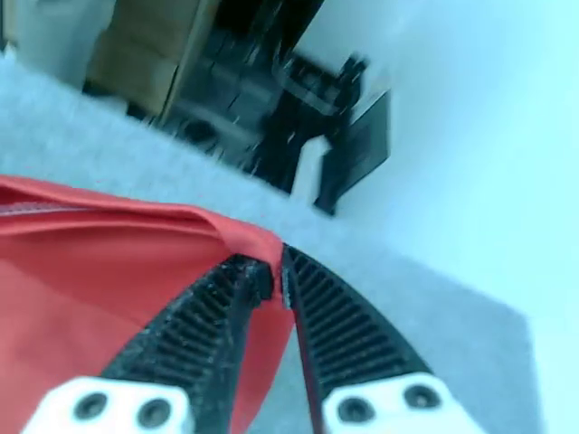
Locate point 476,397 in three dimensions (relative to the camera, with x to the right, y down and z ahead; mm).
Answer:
(205, 200, 441)

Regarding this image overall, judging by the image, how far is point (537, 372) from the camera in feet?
1.663

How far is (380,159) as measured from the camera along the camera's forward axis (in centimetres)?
119.5

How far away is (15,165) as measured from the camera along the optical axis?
338mm

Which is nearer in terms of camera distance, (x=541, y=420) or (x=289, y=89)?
(x=541, y=420)

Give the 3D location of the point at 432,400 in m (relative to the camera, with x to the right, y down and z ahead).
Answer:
(0.027, 0.035, 0.076)

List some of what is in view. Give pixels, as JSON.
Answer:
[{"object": "shirt", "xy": [90, 262]}]

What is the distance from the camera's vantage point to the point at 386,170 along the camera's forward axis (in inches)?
44.47

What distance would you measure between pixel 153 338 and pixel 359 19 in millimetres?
1619

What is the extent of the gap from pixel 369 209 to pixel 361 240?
27.19 inches

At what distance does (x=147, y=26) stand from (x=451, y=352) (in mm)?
1017

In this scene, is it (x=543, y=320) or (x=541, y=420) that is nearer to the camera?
(x=541, y=420)

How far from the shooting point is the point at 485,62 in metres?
0.898

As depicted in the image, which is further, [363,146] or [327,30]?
[327,30]

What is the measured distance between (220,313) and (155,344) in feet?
0.056

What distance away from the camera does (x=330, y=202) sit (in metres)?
1.399

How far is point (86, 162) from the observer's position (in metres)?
0.366

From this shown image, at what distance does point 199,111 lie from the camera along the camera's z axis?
1.422 meters
